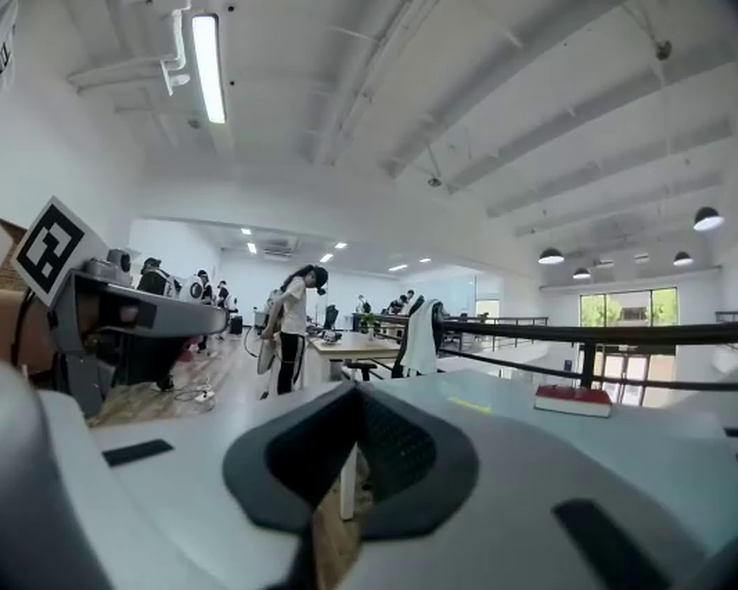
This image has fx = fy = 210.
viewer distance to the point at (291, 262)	5.66 m
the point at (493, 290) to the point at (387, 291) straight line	2.90 m
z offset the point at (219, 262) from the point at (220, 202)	2.38 m
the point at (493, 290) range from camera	5.15 m
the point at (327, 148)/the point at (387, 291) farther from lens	the point at (387, 291)
